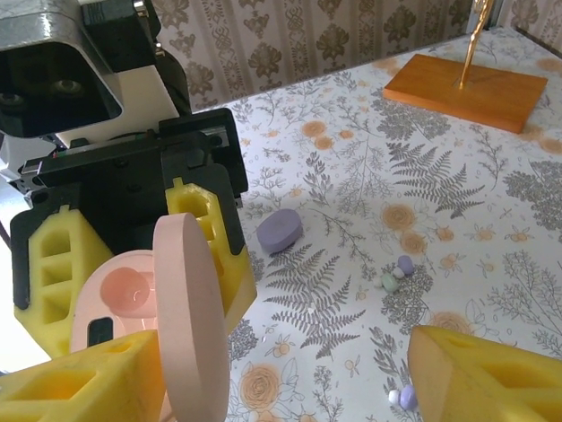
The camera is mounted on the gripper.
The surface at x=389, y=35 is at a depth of 0.718 m.
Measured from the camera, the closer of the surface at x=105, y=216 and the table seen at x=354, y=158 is the surface at x=105, y=216.
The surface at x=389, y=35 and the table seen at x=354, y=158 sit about 0.372 m from each other.
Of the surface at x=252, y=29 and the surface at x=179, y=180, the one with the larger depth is the surface at x=252, y=29.
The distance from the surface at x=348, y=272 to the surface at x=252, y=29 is 0.500 m.
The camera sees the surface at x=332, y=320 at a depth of 0.369 m.
